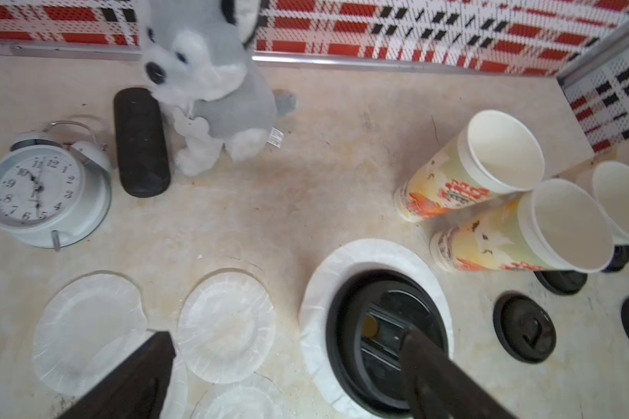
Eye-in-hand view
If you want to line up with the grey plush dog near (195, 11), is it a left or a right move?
Left, that's it.
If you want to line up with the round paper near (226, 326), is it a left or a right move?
Left, that's it.
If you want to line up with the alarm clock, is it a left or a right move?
Left, that's it.
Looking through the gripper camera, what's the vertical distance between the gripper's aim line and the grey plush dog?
Should be 12.1 cm up.
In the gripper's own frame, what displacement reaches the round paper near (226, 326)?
Go 7.4 cm left, 19.6 cm down and 16.2 cm forward.
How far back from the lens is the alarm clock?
Its depth is about 30.8 cm.
